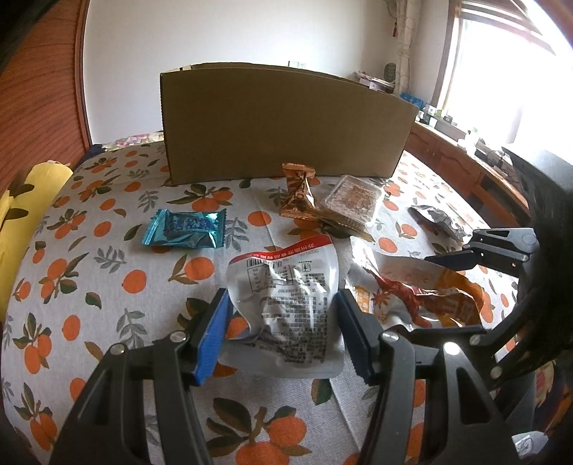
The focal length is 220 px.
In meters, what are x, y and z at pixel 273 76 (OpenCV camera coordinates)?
(-0.011, -0.143, 0.157)

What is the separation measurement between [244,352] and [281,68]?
0.44 meters

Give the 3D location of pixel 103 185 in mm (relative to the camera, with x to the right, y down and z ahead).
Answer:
(-228, -65, 200)

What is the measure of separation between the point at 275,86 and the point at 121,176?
8.46 inches

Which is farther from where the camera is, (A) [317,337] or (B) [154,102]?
(B) [154,102]

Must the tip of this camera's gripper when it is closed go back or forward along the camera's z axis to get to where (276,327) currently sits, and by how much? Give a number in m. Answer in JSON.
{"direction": "back", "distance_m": 0.035}

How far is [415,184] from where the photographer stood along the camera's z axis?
313 mm

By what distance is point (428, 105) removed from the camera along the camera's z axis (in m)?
1.33

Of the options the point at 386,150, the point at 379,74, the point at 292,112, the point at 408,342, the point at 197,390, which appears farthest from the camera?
the point at 379,74

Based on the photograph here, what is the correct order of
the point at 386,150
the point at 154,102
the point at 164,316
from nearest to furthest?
the point at 164,316
the point at 386,150
the point at 154,102

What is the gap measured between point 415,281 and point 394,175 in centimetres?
23.0

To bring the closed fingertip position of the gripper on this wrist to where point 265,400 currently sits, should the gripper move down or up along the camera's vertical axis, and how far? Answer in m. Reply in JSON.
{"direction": "down", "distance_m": 0.051}

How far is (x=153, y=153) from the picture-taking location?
0.872 ft

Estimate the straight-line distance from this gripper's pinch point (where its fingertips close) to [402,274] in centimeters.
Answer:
9.2

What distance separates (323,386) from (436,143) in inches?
62.25

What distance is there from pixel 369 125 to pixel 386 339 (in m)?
0.24

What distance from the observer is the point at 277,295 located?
10.3 cm

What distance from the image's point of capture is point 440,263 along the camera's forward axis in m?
0.16

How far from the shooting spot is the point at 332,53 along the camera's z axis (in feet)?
4.88

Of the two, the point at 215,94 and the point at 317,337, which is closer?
the point at 317,337

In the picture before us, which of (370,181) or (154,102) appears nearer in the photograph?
(370,181)

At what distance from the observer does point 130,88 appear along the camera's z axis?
1146 millimetres

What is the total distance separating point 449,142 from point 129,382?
1598mm

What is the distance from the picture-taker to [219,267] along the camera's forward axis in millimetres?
150

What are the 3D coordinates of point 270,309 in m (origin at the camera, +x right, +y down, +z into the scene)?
(-0.007, 0.034, 0.099)

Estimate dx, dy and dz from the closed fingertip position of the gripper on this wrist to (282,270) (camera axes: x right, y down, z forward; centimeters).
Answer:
(-0.1, -1.7, -1.6)

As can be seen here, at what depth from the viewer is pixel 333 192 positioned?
0.679 ft
